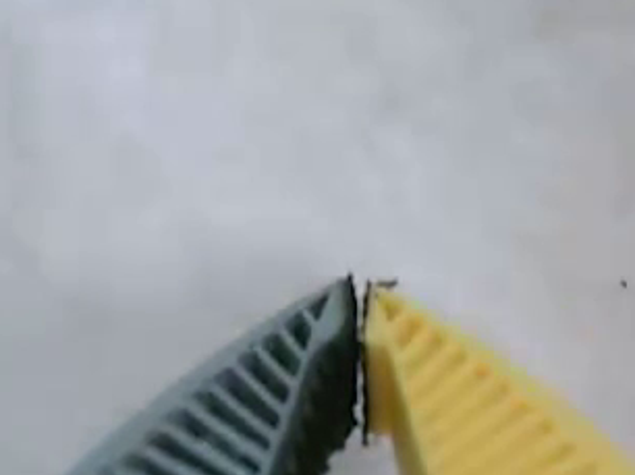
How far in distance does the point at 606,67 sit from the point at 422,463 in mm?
71

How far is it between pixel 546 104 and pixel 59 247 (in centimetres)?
7.8

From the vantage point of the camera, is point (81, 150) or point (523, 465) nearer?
point (523, 465)

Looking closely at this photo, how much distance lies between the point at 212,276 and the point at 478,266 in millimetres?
40

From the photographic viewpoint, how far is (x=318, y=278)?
0.143m

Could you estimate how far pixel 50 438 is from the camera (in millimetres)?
148

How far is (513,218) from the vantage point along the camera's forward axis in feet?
0.456

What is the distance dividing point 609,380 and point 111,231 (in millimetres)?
78

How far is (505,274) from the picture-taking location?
139mm

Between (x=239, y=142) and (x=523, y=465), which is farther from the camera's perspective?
(x=239, y=142)

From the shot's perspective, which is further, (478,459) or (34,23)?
(34,23)

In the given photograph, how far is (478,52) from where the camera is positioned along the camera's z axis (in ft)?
0.466

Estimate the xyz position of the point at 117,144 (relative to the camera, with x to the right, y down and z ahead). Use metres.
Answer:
(-0.031, -0.015, 0.151)

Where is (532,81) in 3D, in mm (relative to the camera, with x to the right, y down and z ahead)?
(33, -24, 140)

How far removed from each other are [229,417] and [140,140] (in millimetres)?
60

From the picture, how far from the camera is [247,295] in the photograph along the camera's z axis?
5.70 inches

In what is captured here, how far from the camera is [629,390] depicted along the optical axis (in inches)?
5.28

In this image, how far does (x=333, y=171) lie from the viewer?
0.474 ft

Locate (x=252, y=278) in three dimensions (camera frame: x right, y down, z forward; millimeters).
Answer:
(-10, 6, 145)

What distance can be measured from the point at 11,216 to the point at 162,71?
0.032 m

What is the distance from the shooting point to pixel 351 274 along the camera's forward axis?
0.142m
